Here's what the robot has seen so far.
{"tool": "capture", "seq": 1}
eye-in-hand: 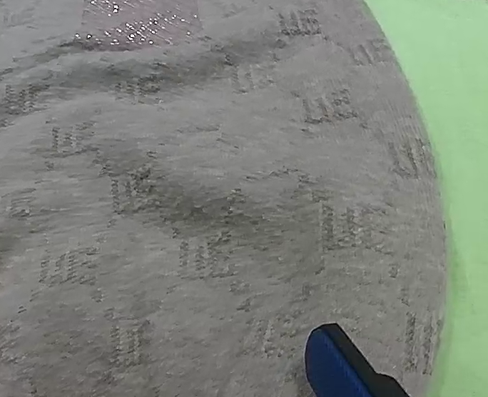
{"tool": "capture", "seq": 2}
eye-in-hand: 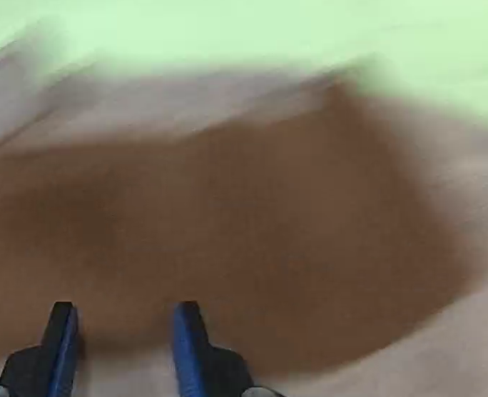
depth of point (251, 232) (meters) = 0.144
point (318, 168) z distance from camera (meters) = 0.154
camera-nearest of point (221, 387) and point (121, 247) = point (221, 387)
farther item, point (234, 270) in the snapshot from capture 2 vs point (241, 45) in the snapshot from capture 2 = point (241, 45) in the snapshot from capture 2
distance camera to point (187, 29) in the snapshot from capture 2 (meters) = 0.217
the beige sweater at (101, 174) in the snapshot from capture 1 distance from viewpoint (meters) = 0.197
